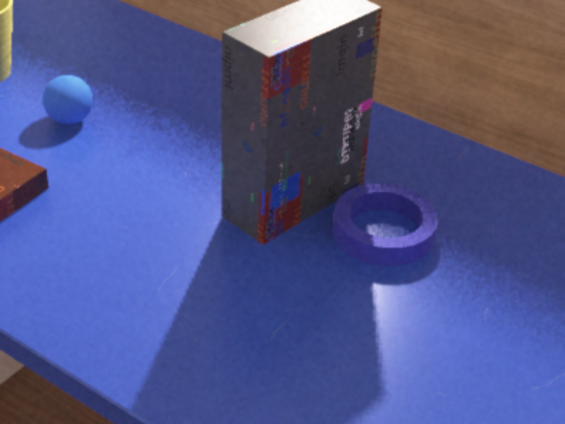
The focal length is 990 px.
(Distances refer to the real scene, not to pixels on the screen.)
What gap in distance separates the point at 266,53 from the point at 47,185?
12.60 inches

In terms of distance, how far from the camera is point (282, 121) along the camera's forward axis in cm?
92.8

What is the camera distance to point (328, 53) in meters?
0.928

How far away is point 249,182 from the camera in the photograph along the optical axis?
973mm

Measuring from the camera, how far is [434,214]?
1015 mm

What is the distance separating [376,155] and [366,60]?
18.0cm

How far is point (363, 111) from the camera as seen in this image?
102.0cm

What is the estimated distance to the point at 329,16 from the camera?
936 mm

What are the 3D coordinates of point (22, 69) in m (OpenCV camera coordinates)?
(-0.329, -0.181, 1.258)

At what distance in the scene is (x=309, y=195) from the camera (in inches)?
40.21

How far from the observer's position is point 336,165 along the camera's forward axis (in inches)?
40.62

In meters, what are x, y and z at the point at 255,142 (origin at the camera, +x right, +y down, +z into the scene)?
(-0.025, -0.065, 0.938)

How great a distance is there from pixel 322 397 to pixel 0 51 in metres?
0.625

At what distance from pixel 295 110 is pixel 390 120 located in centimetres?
28.9

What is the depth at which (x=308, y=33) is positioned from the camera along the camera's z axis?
90.7 cm

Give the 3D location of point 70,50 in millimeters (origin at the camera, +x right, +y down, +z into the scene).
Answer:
(-278, -212, 1300)
